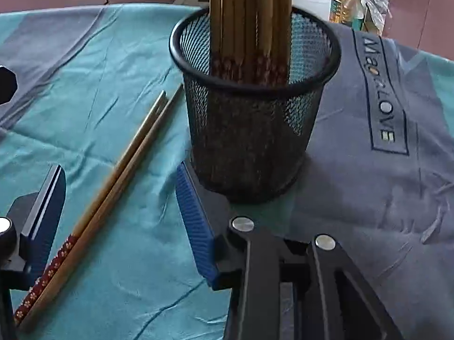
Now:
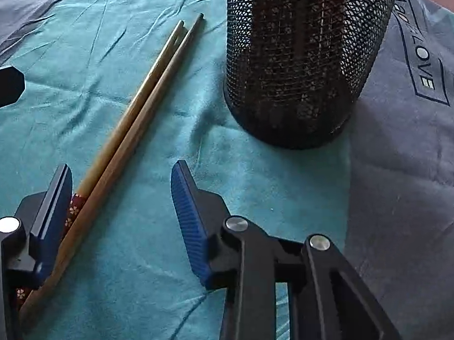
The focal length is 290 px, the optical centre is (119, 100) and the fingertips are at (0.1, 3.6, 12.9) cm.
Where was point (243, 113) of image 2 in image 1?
[202, 177]
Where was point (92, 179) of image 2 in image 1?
[84, 222]
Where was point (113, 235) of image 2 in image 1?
[97, 264]
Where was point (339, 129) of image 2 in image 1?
[284, 188]
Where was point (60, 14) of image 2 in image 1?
[64, 78]
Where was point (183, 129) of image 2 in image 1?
[155, 187]
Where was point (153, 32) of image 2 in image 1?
[140, 100]
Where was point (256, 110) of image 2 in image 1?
[211, 175]
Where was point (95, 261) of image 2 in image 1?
[83, 283]
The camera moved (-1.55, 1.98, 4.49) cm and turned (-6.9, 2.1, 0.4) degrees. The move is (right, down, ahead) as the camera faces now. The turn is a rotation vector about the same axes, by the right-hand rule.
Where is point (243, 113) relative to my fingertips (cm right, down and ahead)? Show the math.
Match in image 1: (202, 177)
Lens distortion: small
Corrected for the turn = (202, 177) rotated by (6.9, -2.1, -0.4) degrees = (189, 140)
Parallax in x = 189 - 243 = -54 px
Pixels from centre = 189 - 119 = 70 px
Depth = (focal length * move right - pixels from centre * move ahead) / parallax = (290 * (-1.55) - 70 * 4.49) / (-54) = (-449.5 - 314.3) / (-54) = -763.8 / (-54) = 14.1 cm
Right of the camera ~ 6.5 cm
Down from the camera ~ 0.7 cm
Offset = (right, down, depth) - fingertips = (6.5, 0.7, 14.1) - (0.1, 3.6, 12.9) = (6.4, -2.9, 1.2) cm
Would the fingertips close on that exact spot? no
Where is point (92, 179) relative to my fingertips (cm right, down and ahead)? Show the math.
Match in image 1: (84, 222)
Lens distortion: too large to triangulate
Estimated depth ~ 13.1 cm
Right of the camera = (x - centre x) * depth / focal length = (92 - 119) * 13.1 / 290 = -1.2 cm
Down from the camera = (y - centre y) * depth / focal length = (179 - 100) * 13.1 / 290 = 3.6 cm
Offset = (right, down, depth) - fingertips = (-1.2, 3.6, 13.1) - (0.1, 3.6, 12.9) = (-1.3, 0.0, 0.2) cm
Would the fingertips close on that exact spot? yes
